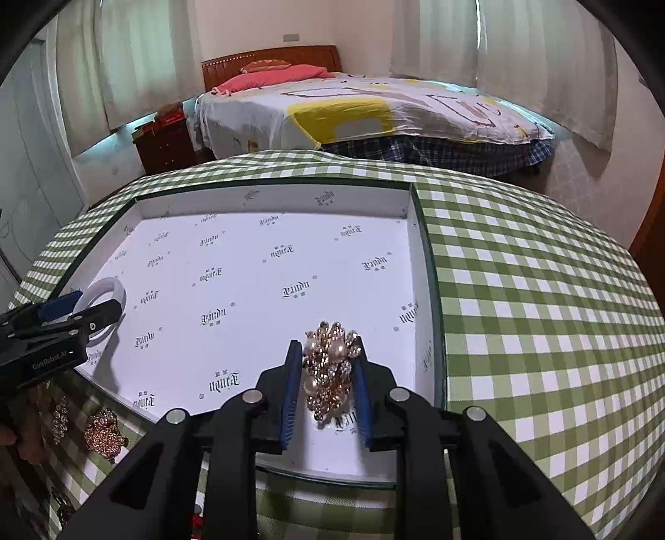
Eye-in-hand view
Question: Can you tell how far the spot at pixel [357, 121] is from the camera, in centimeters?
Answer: The depth is 40.6 cm.

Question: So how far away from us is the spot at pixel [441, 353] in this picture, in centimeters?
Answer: It's roughly 9.6 cm from the lens.

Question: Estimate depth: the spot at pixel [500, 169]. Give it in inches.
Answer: Depth: 28.9 in.

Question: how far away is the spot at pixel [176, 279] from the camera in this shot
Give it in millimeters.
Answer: I'd say 184 mm.

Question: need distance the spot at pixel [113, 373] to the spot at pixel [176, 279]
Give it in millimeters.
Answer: It comes to 93 mm.

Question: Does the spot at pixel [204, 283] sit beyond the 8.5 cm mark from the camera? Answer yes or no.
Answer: yes

